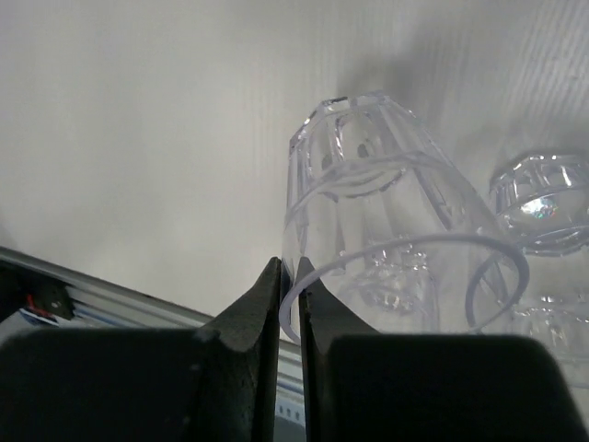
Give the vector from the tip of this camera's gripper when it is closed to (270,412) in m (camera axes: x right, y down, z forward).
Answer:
(-0.004, 0.032, -0.057)

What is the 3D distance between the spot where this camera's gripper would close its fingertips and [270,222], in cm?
14.0

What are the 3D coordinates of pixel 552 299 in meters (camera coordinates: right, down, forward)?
(0.167, 0.051, 0.232)

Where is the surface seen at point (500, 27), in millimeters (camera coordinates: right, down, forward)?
(98, -93, 171)

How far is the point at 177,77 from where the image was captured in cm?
25.0

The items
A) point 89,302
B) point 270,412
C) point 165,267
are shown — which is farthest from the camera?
point 89,302

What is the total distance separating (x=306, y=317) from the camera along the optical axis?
88 millimetres

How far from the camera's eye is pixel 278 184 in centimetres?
26.6

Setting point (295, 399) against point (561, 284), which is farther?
point (295, 399)

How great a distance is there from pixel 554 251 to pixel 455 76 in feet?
0.402

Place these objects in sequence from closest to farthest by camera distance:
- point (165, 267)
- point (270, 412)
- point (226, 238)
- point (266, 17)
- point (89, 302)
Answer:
point (270, 412) < point (266, 17) < point (226, 238) < point (165, 267) < point (89, 302)

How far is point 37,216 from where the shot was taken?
1.353ft

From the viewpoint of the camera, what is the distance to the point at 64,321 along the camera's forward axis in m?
0.524

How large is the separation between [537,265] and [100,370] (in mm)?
257

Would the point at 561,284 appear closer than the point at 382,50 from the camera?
No

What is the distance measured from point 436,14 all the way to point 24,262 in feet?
1.796

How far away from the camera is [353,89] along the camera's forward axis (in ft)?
0.693

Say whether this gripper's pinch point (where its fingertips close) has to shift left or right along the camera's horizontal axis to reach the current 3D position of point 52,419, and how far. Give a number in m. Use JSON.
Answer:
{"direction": "left", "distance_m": 0.017}

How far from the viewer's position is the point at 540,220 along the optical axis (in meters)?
0.210

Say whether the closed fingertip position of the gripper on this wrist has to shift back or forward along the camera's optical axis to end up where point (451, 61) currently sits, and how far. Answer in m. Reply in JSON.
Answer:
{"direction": "forward", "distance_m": 0.036}

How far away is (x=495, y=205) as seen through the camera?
21.6cm

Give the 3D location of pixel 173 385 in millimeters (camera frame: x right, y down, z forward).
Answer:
(-11, 15, 32)

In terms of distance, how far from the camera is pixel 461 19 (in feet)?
0.575

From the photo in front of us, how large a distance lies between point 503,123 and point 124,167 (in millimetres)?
290

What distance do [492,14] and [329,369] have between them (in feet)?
0.633

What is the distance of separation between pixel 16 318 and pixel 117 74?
1.775ft
